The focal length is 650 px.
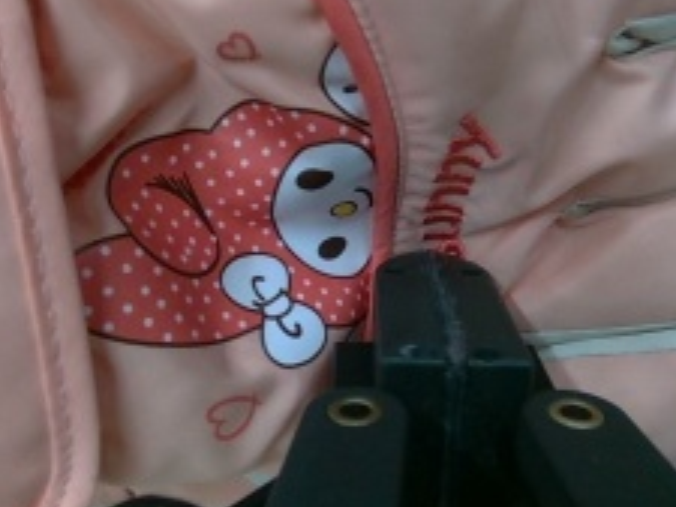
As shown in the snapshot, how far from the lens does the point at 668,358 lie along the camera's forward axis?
3.75 inches

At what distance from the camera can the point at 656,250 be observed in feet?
0.307

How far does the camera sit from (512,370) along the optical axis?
2.92 inches

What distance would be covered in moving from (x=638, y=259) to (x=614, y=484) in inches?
1.77

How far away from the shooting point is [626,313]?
0.096 meters

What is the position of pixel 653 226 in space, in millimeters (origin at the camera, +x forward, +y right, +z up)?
(94, 46, 4)

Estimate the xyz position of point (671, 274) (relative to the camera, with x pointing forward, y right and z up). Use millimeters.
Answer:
(94, 49, -3)

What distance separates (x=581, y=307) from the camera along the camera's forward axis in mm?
96

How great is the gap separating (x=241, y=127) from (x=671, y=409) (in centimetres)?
7.8

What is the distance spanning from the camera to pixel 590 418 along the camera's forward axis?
0.069 meters

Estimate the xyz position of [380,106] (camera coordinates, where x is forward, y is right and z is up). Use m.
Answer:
(0.084, 0.005, 0.019)

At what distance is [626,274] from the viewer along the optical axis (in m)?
0.094

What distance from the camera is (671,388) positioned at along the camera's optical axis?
9.5cm

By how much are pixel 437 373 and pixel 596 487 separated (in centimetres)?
2.2

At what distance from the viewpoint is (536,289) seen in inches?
3.85
